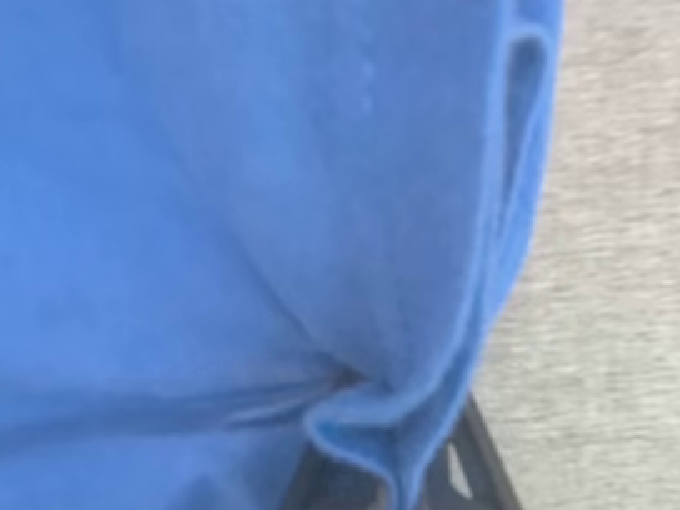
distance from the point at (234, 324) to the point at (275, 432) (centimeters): 1.4
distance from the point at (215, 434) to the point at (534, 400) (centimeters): 4.5
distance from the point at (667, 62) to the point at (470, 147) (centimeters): 4.1
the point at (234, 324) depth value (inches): 3.9
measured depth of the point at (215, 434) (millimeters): 98
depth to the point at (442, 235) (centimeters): 9.2
